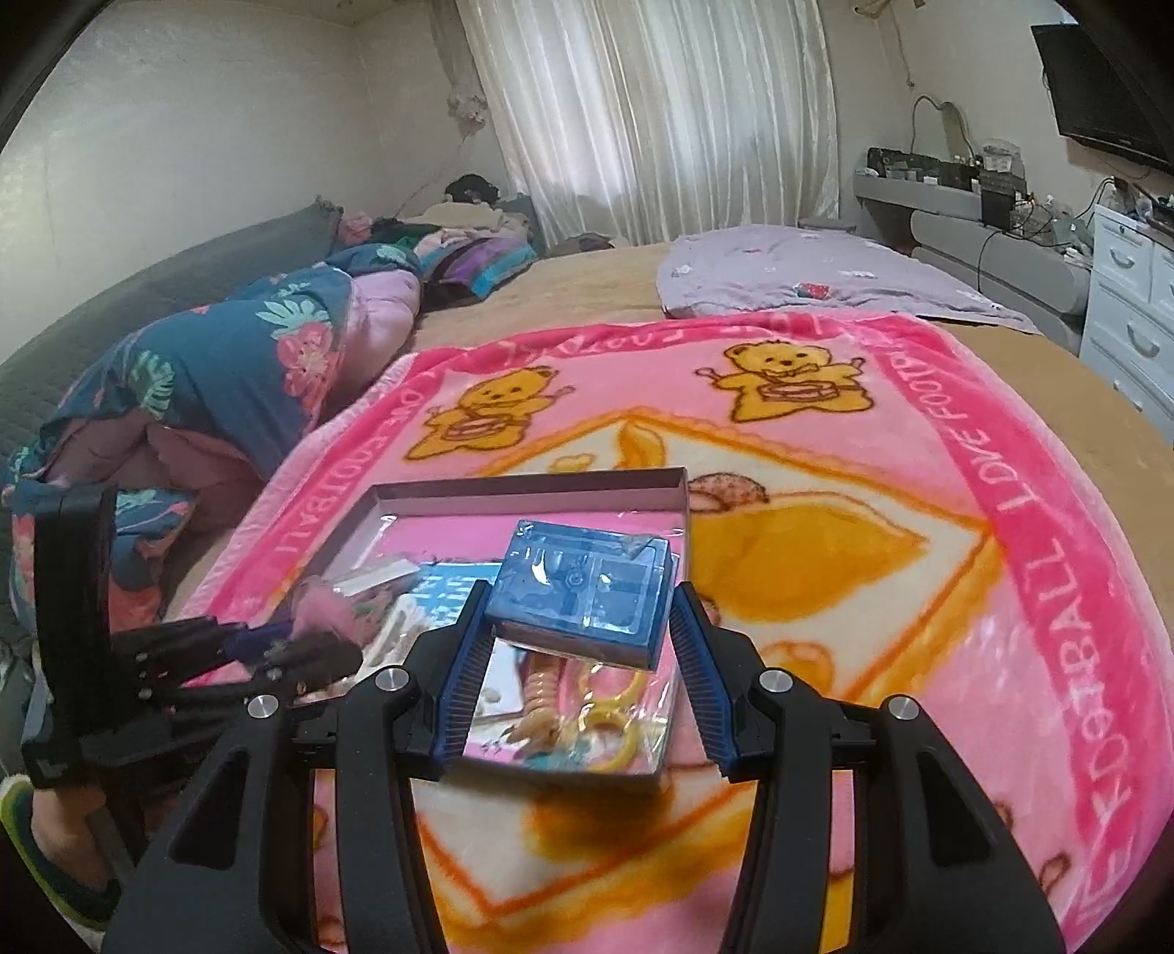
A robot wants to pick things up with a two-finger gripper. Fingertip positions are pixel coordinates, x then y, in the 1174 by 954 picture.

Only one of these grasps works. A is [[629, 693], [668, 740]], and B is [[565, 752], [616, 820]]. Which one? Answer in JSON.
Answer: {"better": "B", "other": "finger_hits_object"}

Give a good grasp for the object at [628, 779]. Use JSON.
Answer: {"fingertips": [[556, 758], [558, 809]]}

